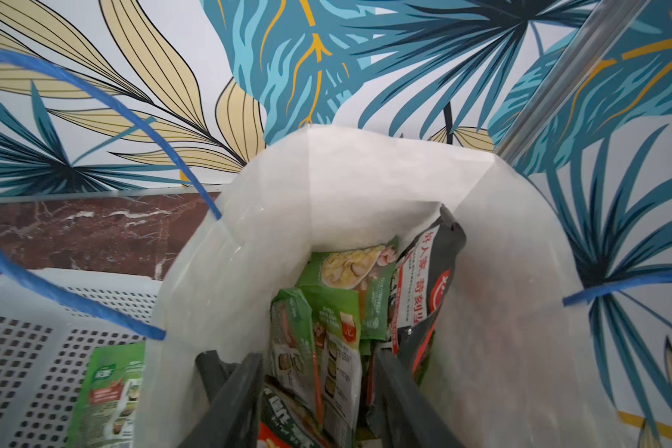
To bring the fingertips to the green packet seen at <104, 414>, the gripper must move 269 mm left, 255 mm down and 115 mm forward.
In this image, the bag seen at <338, 189> sits on the gripper's right.
The camera depth at the bag seen at <338, 189> is 276 mm.
